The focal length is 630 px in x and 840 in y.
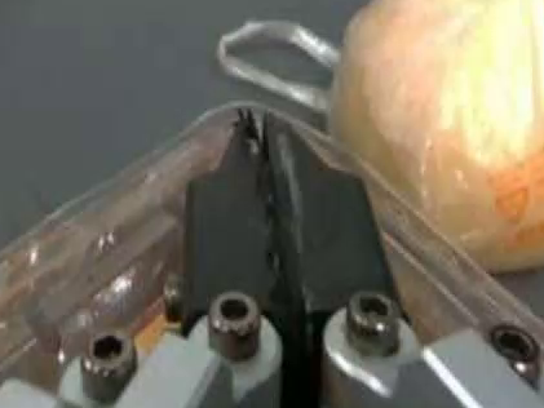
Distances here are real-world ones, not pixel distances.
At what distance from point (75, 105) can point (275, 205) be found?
0.333 ft

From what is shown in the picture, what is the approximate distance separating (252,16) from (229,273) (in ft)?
0.47

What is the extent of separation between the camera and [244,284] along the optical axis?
0.343 feet

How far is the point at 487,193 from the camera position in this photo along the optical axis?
0.16 meters

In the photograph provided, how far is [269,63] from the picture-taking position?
220 mm

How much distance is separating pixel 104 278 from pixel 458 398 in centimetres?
10.4

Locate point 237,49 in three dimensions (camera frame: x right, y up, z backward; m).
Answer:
(-0.013, 0.042, -0.224)

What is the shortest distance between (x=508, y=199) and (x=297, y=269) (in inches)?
3.00

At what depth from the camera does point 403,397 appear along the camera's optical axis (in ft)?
0.29

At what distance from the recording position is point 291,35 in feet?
0.74

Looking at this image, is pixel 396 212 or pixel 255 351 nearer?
pixel 255 351

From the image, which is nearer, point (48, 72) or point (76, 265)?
point (76, 265)

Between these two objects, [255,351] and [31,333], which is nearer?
[255,351]

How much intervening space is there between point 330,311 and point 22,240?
3.79 inches

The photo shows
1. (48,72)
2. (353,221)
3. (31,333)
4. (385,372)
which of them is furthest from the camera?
(48,72)

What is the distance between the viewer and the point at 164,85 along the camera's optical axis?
20.7 cm

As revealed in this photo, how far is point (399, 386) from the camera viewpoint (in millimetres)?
88

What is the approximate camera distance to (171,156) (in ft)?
0.60

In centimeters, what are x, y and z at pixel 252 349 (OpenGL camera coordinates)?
(-0.3, -1.6, -9.4)

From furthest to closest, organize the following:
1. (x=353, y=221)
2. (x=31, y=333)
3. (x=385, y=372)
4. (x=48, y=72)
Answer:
1. (x=48, y=72)
2. (x=31, y=333)
3. (x=353, y=221)
4. (x=385, y=372)

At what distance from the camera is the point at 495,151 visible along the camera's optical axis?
0.16 metres

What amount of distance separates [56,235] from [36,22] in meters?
0.09

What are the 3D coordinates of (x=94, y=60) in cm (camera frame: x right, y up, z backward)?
(-6.1, 3.7, -21.0)
